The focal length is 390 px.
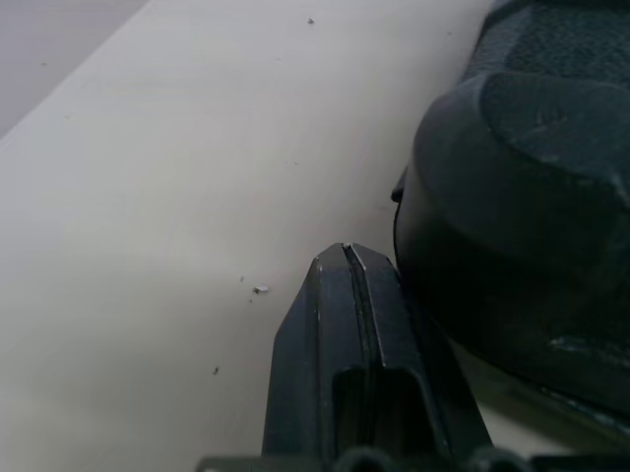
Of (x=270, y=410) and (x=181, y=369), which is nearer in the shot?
(x=270, y=410)

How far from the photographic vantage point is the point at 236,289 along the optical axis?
0.383 ft

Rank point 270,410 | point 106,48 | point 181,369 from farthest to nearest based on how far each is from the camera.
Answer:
point 106,48 > point 181,369 > point 270,410

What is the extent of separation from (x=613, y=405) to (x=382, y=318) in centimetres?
4.0

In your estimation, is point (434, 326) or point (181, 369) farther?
point (181, 369)

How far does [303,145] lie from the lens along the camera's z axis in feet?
0.481

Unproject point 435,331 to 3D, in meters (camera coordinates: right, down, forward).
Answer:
(0.020, 0.016, 0.064)

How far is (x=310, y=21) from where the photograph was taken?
0.196 m

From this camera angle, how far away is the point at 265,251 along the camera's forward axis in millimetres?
123

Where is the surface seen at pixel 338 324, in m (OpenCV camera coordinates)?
(0.004, 0.014, 0.063)

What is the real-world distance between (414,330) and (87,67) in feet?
0.741

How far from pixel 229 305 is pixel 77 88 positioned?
158mm

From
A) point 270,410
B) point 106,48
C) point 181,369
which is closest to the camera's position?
point 270,410

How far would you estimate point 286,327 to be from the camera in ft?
0.221

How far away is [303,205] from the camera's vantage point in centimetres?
13.1

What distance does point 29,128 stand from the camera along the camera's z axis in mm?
181

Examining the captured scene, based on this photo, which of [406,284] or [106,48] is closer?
[406,284]

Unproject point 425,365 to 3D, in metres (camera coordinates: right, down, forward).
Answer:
(0.017, 0.019, 0.059)

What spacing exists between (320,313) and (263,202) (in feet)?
0.248

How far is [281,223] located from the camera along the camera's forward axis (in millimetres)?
128

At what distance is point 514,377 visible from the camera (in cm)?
6.9

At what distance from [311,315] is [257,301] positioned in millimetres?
50

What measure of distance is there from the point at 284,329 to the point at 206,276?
0.198 feet
